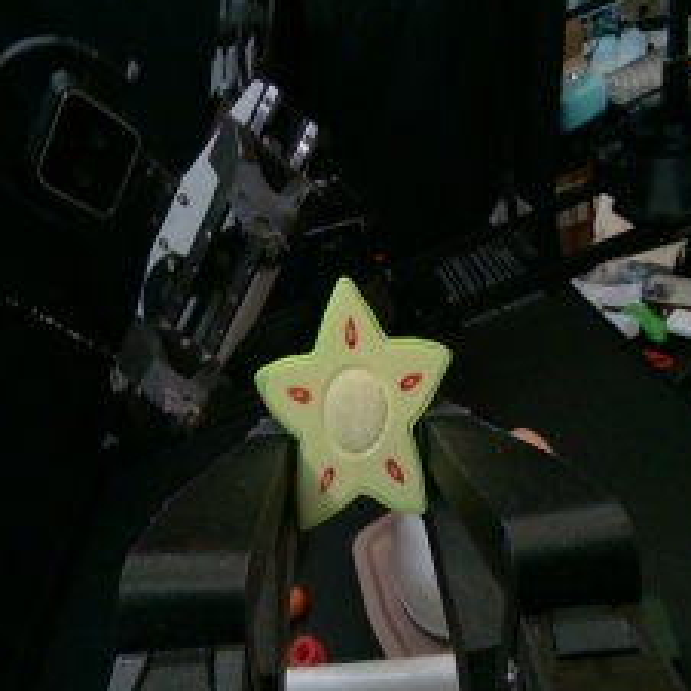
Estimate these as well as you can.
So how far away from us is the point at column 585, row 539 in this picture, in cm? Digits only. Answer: 7.3
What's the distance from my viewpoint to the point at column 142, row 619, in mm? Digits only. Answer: 69
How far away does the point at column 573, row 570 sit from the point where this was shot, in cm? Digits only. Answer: 7.2
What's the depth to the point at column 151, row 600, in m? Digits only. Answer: 0.070
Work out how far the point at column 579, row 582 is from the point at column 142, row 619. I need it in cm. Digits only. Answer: 6.5
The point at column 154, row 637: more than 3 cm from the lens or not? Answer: Yes.
